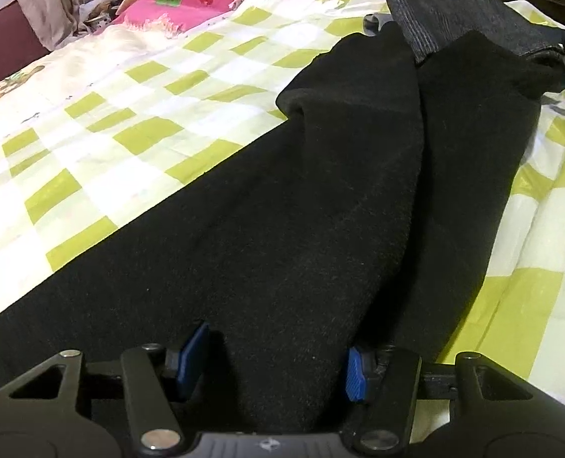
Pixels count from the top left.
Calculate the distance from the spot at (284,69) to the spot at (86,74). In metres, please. roughly 0.420 metres
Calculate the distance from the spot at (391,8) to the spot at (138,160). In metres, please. roughly 0.348 metres
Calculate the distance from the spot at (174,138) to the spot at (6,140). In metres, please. roughly 0.335 metres
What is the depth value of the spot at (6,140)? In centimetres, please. The depth is 44.9 centimetres.
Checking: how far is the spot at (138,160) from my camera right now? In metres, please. Somewhere near 0.328 metres.
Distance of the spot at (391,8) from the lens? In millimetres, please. The spot at (391,8) sits about 395 millimetres away.
